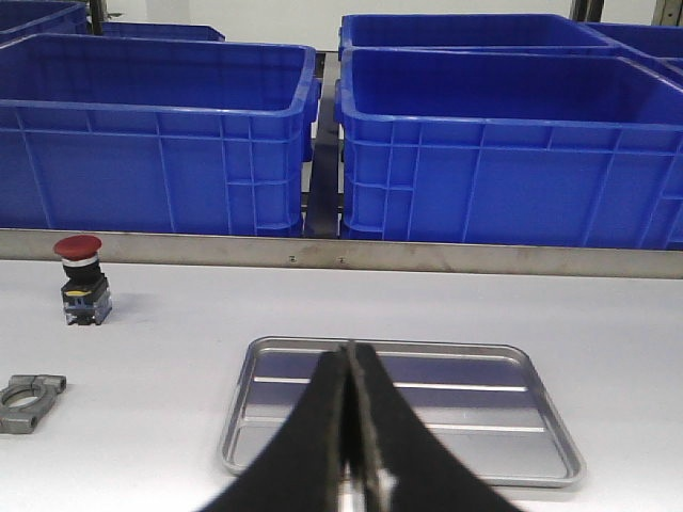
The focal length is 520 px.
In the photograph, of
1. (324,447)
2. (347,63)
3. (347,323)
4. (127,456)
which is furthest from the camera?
(347,63)

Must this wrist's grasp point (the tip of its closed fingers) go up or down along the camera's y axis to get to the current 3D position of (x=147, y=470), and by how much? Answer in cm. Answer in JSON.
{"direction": "down", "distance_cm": 10.8}

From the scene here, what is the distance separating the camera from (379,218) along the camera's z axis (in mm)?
563

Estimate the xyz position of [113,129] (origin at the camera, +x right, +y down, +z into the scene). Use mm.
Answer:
(-226, -113, 514)

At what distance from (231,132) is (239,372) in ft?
0.765

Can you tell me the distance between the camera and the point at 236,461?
33.3cm

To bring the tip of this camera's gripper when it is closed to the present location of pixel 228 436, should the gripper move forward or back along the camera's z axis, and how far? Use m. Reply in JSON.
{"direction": "forward", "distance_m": 0.233}

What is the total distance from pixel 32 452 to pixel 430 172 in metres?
0.403

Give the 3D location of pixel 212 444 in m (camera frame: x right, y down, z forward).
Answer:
(-0.088, 0.132, 0.347)

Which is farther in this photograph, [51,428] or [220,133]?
[220,133]

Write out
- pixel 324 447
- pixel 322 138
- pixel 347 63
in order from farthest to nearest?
pixel 322 138, pixel 347 63, pixel 324 447

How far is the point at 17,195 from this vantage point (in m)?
0.562

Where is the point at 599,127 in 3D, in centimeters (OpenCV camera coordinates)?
(23.8, -11.0, 49.5)

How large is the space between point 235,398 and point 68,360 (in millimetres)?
149

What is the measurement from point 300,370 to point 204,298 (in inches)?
6.03

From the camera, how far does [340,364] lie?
105mm

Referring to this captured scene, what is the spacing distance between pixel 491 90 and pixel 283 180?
14.68 inches

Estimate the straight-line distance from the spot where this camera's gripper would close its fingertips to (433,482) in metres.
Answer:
0.051

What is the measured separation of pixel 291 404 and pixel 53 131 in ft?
1.187

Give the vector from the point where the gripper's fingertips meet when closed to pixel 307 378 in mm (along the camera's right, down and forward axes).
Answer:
(-30, 72, 291)

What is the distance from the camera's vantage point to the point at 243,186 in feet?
1.788

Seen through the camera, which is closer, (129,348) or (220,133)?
(129,348)

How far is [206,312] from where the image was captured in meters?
0.496

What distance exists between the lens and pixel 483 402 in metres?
0.387

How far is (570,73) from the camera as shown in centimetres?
73.2

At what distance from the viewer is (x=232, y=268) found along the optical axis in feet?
1.892
